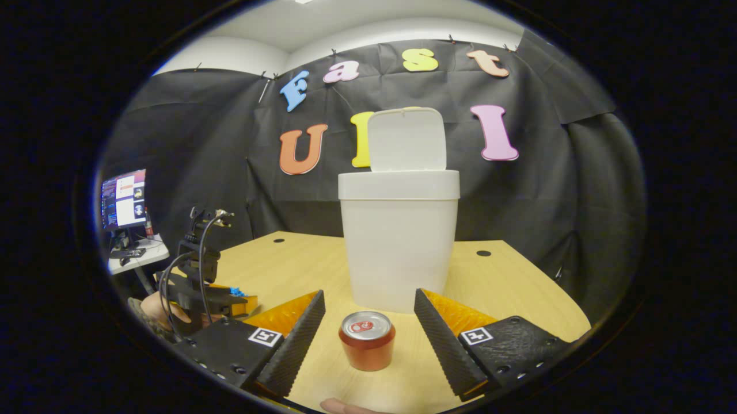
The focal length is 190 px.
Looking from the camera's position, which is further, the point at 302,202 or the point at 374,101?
the point at 302,202

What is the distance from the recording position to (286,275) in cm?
47.6

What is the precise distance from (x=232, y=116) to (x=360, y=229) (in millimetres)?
1188

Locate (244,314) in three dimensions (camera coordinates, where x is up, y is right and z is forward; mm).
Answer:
(-214, -232, 226)

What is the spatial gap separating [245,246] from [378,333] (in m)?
0.80

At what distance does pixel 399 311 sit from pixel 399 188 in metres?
0.27

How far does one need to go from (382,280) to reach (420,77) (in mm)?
1001

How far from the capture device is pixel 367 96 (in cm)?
75.5

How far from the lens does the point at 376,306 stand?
1.094ft

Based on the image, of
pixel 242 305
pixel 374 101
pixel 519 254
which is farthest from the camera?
pixel 374 101

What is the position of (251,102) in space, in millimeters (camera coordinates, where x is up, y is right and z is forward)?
(865, -816, 825)

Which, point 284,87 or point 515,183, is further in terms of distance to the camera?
point 284,87

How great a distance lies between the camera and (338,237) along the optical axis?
2.811 ft

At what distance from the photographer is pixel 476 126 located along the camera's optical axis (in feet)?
1.95

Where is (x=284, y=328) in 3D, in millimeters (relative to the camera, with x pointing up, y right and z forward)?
(-78, -51, 79)

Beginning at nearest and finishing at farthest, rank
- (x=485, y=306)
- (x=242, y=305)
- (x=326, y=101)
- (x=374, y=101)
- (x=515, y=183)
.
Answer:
(x=242, y=305), (x=485, y=306), (x=515, y=183), (x=374, y=101), (x=326, y=101)

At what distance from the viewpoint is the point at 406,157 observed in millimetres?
430

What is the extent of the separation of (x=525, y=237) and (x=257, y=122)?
1678 millimetres

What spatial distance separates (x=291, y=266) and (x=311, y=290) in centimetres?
17.7

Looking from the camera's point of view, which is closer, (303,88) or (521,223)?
(521,223)

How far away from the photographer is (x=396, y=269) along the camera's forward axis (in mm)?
294

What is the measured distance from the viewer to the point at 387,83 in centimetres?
71.5

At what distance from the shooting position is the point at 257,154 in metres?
0.92
